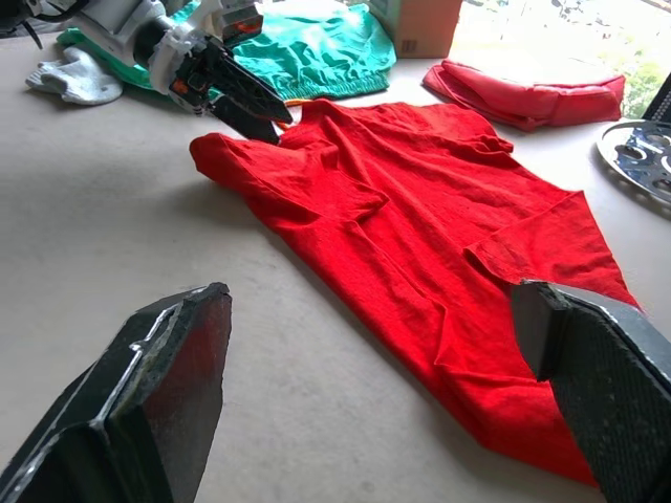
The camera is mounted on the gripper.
Of the spot at pixel (423, 389) and the grey-white sock at (77, 81), the one farther from the camera is the grey-white sock at (77, 81).
Of the spot at pixel (512, 129) and the spot at pixel (283, 471), the more distant from the viewpoint is the spot at pixel (512, 129).
The actual distance between the spot at pixel (626, 419) and the spot at pixel (363, 40) is close to 65.4 centimeters.
The actual distance between the spot at pixel (283, 471) and the grey-white sock at (77, 81) is close to 47.4 centimeters.
